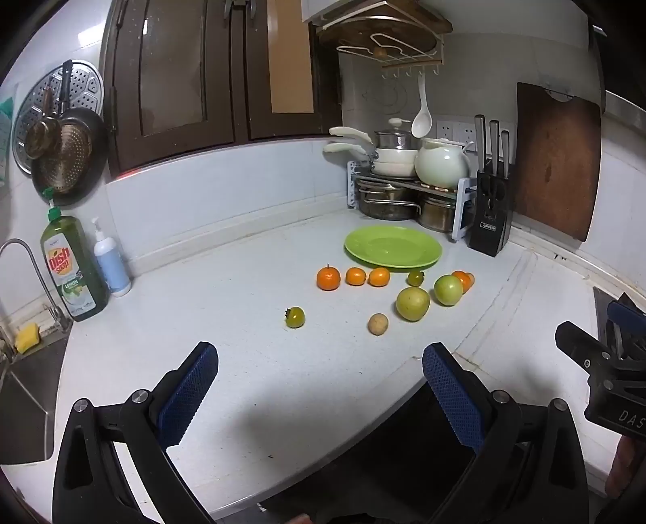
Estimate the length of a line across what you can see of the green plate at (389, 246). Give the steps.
True size ≈ 21.8 cm
Edge pixels: (344, 241), (442, 252)
Size in the image = √((442 − 344)² + (252 − 241)²) = 99 px
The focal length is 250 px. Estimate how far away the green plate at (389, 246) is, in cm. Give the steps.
Depth = focal length × true size ÷ size in the image = 250 × 21.8 ÷ 99 = 55.1 cm
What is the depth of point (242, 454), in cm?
18.3
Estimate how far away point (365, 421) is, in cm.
21.5
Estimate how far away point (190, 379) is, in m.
0.077
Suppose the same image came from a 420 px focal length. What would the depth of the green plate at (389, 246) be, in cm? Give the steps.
Depth = focal length × true size ÷ size in the image = 420 × 21.8 ÷ 99 = 92.5 cm
